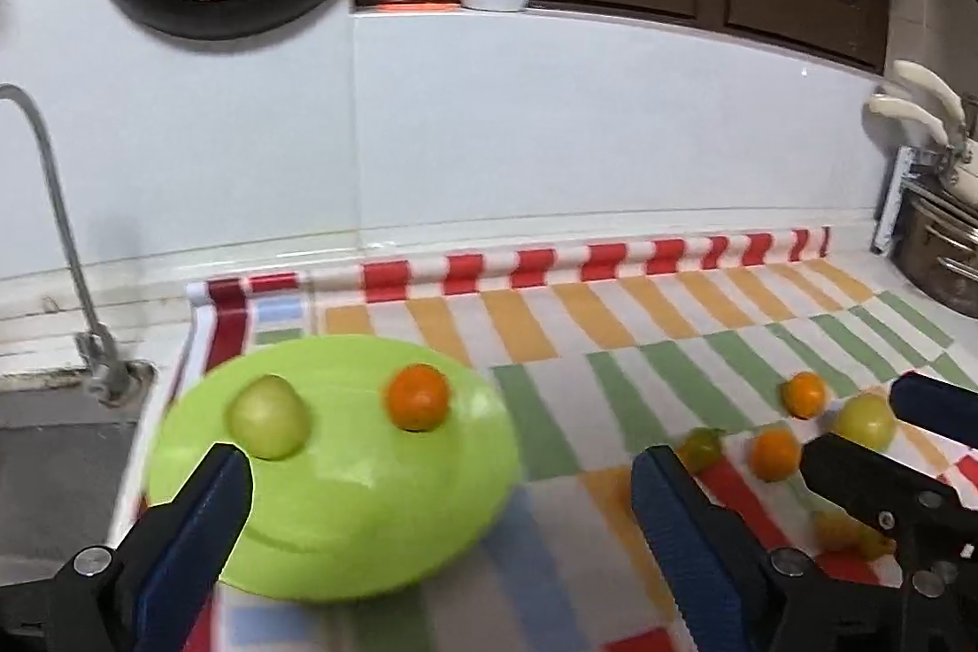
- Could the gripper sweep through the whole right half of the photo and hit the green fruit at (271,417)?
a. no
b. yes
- a
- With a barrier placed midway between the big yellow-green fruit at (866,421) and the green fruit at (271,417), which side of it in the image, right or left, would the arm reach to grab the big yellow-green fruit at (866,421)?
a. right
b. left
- a
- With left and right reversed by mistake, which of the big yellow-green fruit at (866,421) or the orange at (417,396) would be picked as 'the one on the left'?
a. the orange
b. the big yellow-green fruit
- b
